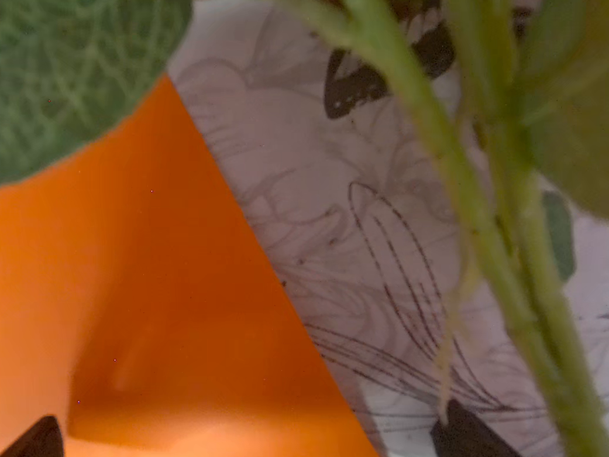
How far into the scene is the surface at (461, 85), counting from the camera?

Approximately 0.086 meters

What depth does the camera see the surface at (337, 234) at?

Approximately 0.092 meters

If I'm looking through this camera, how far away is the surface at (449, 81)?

Approximately 0.086 meters

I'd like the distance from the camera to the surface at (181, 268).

Approximately 0.092 meters

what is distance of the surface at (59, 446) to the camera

Approximately 0.089 meters

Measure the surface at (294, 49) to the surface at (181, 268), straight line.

Approximately 0.053 meters

